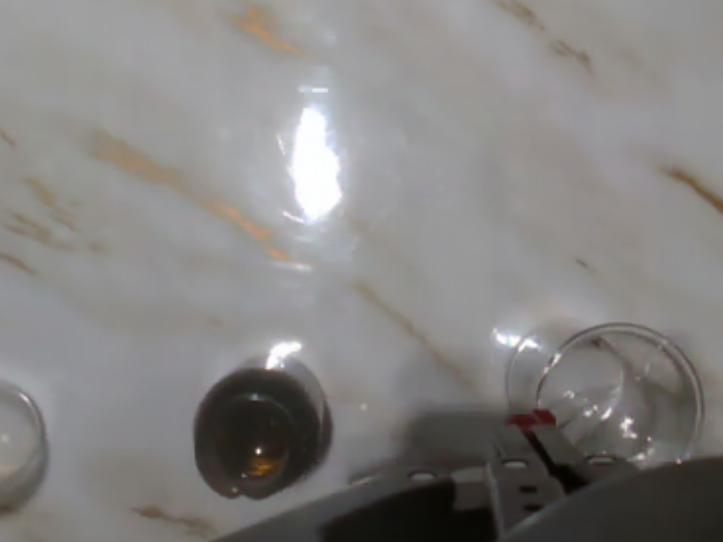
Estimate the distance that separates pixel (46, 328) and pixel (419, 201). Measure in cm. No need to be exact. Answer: roughly 20cm
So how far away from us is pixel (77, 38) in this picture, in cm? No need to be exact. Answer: roughly 46cm
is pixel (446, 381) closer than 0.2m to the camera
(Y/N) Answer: N
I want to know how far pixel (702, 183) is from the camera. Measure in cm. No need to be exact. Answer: roughly 46cm
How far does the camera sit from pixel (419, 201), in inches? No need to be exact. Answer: roughly 18in
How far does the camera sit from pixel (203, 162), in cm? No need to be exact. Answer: roughly 46cm
